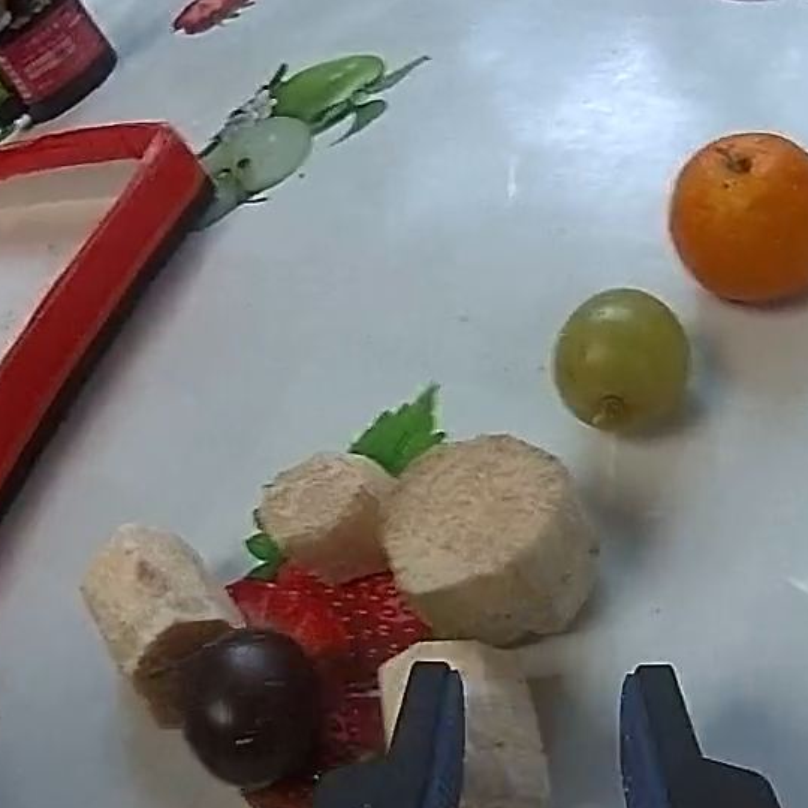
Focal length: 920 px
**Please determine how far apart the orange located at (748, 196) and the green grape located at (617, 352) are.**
About 4.1 cm

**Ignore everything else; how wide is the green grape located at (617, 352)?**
About 2.5 cm

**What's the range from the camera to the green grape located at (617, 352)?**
About 16.6 cm

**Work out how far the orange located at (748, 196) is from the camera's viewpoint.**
About 16.9 cm

